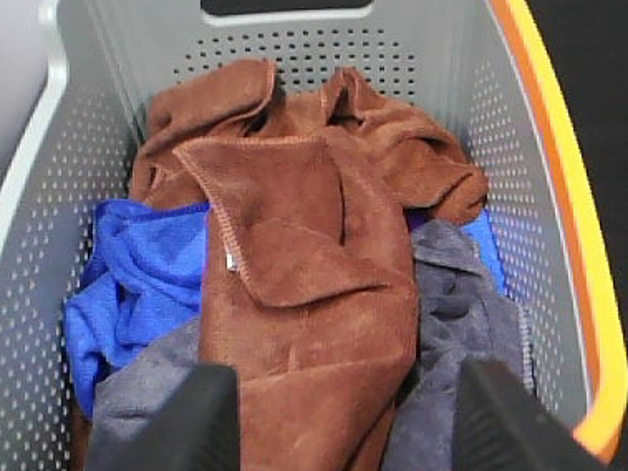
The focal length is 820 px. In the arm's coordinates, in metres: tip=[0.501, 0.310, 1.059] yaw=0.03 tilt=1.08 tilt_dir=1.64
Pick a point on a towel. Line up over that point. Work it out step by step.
Towel: pixel (305, 325)
Spot straight below the gripper: below the picture
Error right in the picture ≈ -0.031 m
Error up in the picture ≈ 0.177 m
Picture right, in the arm's axes = (cos(yaw), sin(yaw)) = (cos(0.03), sin(0.03)) = (1.000, 0.030)
Picture up, in the arm's axes = (-sin(yaw), cos(yaw)) = (-0.030, 1.000)
Move = error right * picture right + error up * picture up = -0.031 * (1.000, 0.030) + 0.177 * (-0.030, 1.000) = (-0.036, 0.176) m
New position = tip + move = (0.501, 0.310) + (-0.036, 0.176) = (0.465, 0.486) m
Length of the move = sqrt((-0.036)^2 + 0.176^2) = 0.180 m
Lined up before the move (within 0.02 m)? 0.180 >= 0.02, so no
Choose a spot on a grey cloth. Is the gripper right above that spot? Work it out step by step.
Grey cloth: pixel (461, 325)
Spot straight below the gripper: below the picture
Error right in the picture ≈ 0.052 m
Error up in the picture ≈ 0.186 m
Picture right, in the arm's axes = (cos(yaw), sin(yaw)) = (cos(0.03), sin(0.03)) = (1.000, 0.030)
Picture up, in the arm's axes = (-sin(yaw), cos(yaw)) = (-0.030, 1.000)
Move = error right * picture right + error up * picture up = 0.052 * (1.000, 0.030) + 0.186 * (-0.030, 1.000) = (0.046, 0.188) m
New position = tip + move = (0.501, 0.310) + (0.046, 0.188) = (0.547, 0.498) m
Length of the move = sqrt(0.046^2 + 0.188^2) = 0.194 m
Lined up (within 0.02 m)? 0.194 >= 0.02, so no
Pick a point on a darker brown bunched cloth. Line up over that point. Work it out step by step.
Darker brown bunched cloth: pixel (362, 133)
Spot straight below the gripper: below the picture
Error right in the picture ≈ 0.001 m
Error up in the picture ≈ 0.342 m
Picture right, in the arm's axes = (cos(yaw), sin(yaw)) = (cos(0.03), sin(0.03)) = (1.000, 0.030)
Picture up, in the arm's axes = (-sin(yaw), cos(yaw)) = (-0.030, 1.000)
Move = error right * picture right + error up * picture up = 0.001 * (1.000, 0.030) + 0.342 * (-0.030, 1.000) = (-0.009, 0.342) m
New position = tip + move = (0.501, 0.310) + (-0.009, 0.342) = (0.492, 0.652) m
Length of the move = sqrt((-0.009)^2 + 0.342^2) = 0.342 m
Lined up before the move (within 0.02 m)? 0.342 >= 0.02, so no
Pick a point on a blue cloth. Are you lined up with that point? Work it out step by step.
Blue cloth: pixel (128, 276)
Spot straight below the gripper: below the picture
Error right in the picture ≈ -0.133 m
Error up in the picture ≈ 0.221 m
Picture right, in the arm's axes = (cos(yaw), sin(yaw)) = (cos(0.03), sin(0.03)) = (1.000, 0.030)
Picture up, in the arm's axes = (-sin(yaw), cos(yaw)) = (-0.030, 1.000)
Move = error right * picture right + error up * picture up = -0.133 * (1.000, 0.030) + 0.221 * (-0.030, 1.000) = (-0.140, 0.217) m
New position = tip + move = (0.501, 0.310) + (-0.140, 0.217) = (0.361, 0.527) m
Length of the move = sqrt((-0.140)^2 + 0.217^2) = 0.258 m
Lined up (within 0.02 m)? 0.258 >= 0.02, so no
